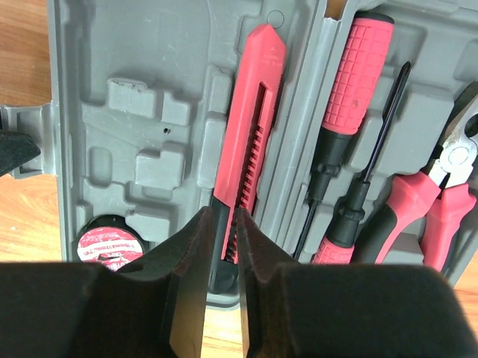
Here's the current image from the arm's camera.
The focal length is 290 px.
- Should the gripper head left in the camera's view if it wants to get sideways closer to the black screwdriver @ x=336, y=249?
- no
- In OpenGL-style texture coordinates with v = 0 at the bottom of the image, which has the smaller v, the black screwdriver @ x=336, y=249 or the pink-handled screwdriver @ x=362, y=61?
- the black screwdriver
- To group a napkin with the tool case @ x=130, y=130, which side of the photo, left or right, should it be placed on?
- left
